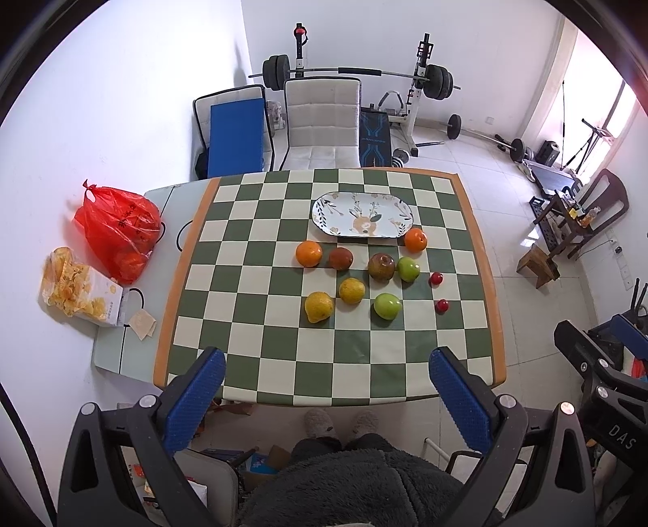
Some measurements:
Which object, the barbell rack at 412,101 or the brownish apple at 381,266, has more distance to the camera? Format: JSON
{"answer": "barbell rack"}
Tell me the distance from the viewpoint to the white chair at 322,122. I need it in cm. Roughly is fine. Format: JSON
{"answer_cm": 116}
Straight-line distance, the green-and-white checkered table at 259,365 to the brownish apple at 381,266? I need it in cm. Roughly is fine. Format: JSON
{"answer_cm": 34}
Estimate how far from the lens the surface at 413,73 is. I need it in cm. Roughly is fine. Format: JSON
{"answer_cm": 161}
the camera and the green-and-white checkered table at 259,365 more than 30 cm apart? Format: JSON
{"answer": true}
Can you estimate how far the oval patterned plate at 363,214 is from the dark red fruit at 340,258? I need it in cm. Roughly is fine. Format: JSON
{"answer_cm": 18}
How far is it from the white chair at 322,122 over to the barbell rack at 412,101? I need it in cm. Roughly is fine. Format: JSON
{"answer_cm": 118}
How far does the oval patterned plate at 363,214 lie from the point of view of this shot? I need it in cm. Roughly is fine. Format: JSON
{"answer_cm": 67}
